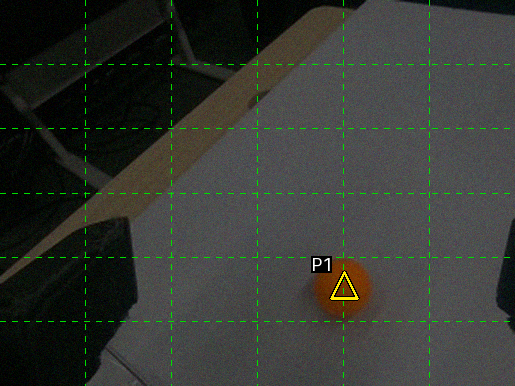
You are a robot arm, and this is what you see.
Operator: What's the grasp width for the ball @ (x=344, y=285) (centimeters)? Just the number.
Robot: 4.1
